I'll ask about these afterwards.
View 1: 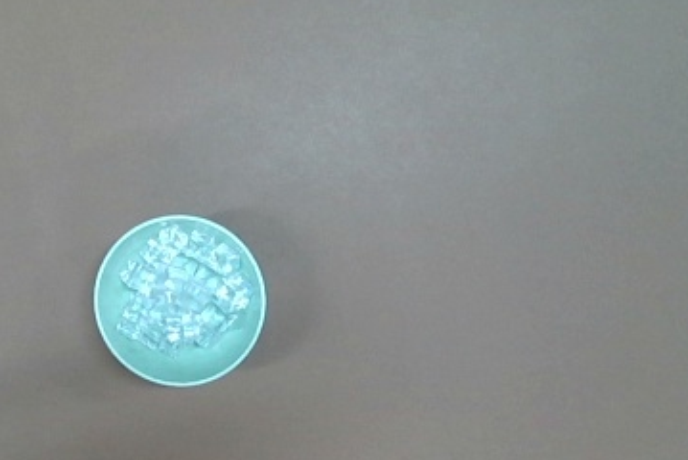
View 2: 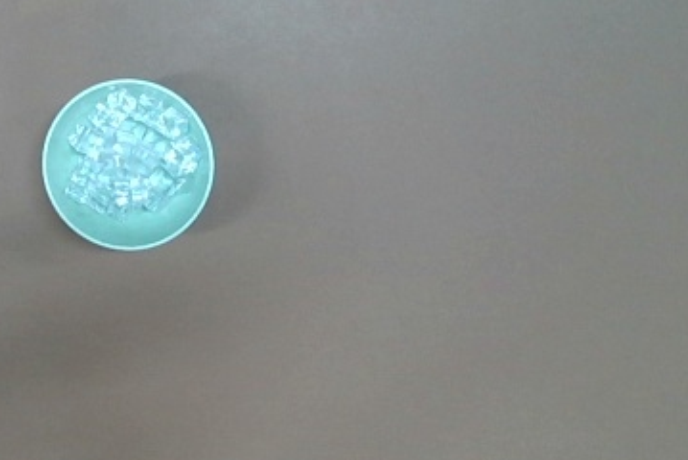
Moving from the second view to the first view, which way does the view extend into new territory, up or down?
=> up
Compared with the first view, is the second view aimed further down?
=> yes
